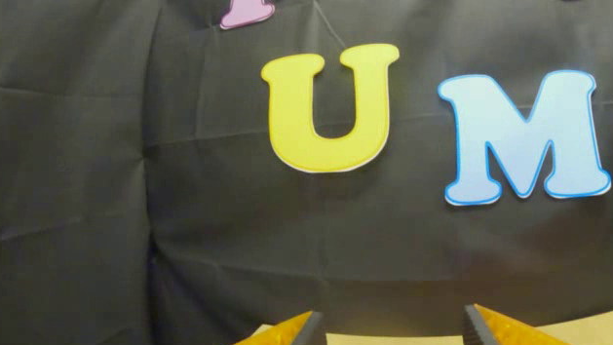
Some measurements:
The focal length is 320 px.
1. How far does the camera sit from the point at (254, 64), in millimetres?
903 mm.
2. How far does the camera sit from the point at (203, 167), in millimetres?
900 mm.
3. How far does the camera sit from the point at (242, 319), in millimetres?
844 mm.
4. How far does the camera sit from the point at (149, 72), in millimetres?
1057 mm.
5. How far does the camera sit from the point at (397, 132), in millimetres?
705 mm.
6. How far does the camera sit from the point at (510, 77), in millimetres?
608 mm.
